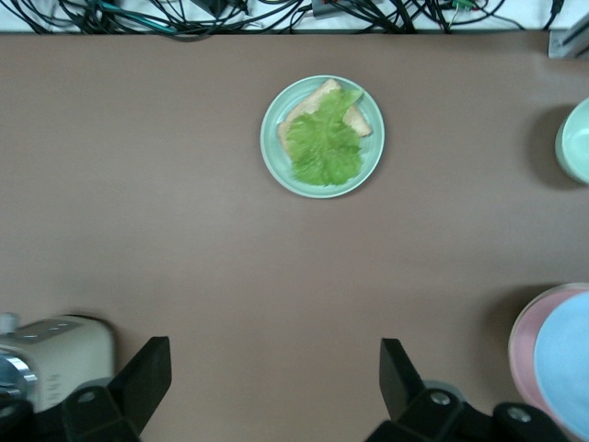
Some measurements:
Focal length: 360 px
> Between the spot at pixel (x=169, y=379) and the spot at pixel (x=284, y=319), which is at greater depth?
the spot at pixel (x=284, y=319)
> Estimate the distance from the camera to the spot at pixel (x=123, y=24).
0.637 meters
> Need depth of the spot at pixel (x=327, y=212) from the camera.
0.596 meters
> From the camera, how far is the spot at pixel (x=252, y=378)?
0.612 meters
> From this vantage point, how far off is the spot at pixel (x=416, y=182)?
0.578 meters
